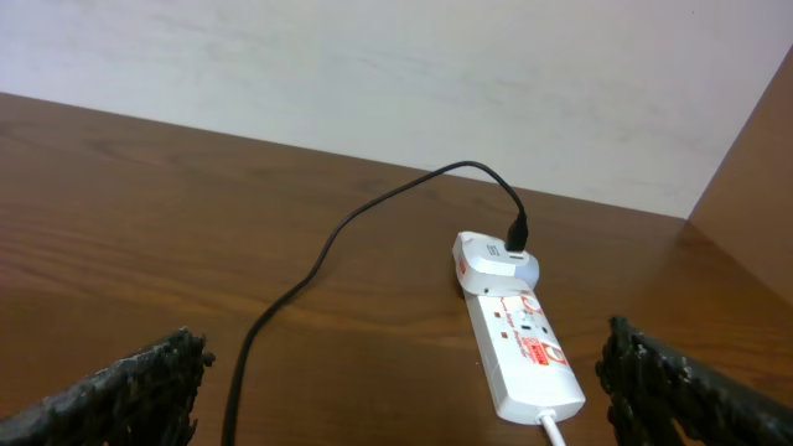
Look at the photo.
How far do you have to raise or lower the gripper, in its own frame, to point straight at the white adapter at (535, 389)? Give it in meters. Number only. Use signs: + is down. +0.148
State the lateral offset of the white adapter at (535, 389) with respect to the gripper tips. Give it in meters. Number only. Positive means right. +0.097
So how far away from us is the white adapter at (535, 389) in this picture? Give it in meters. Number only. 0.274
